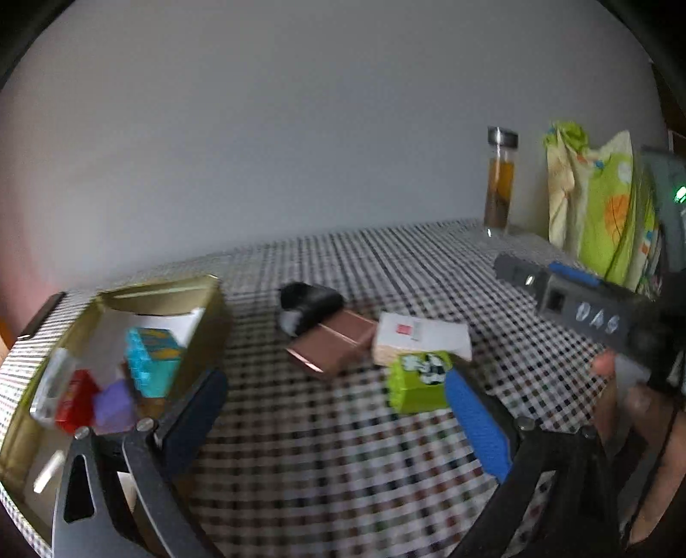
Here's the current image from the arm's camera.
**Question:** For this photo, is the spot at (233, 123) or the spot at (421, 396) closer to the camera? Use a full sentence.
**Answer:** Of the spot at (233, 123) and the spot at (421, 396), nearest the camera position is the spot at (421, 396).

**Question:** For this photo, is the lime-green carton at (418, 380) or the flat copper-pink metallic case at (330, 346) closer to the camera? Use a full sentence.
**Answer:** Of the lime-green carton at (418, 380) and the flat copper-pink metallic case at (330, 346), nearest the camera position is the lime-green carton.

**Question:** For this photo, is the gold metal tin at (206, 326) or the teal box at (152, 361) closer to the camera? Use a full sentence.
**Answer:** Of the gold metal tin at (206, 326) and the teal box at (152, 361), nearest the camera position is the teal box.

**Question:** For this photo, is the checked tablecloth at (343, 464) or the white cardboard box at (422, 339) closer to the camera? Use a full sentence.
**Answer:** Of the checked tablecloth at (343, 464) and the white cardboard box at (422, 339), nearest the camera position is the checked tablecloth.

**Question:** For this photo, is the spot at (242, 319) or the spot at (198, 256) closer to the camera? Use a full sentence.
**Answer:** Of the spot at (242, 319) and the spot at (198, 256), nearest the camera position is the spot at (242, 319).

**Question:** For this photo, is the spot at (446, 333) or the spot at (311, 136) closer to the camera? Use a full sentence.
**Answer:** Of the spot at (446, 333) and the spot at (311, 136), nearest the camera position is the spot at (446, 333).

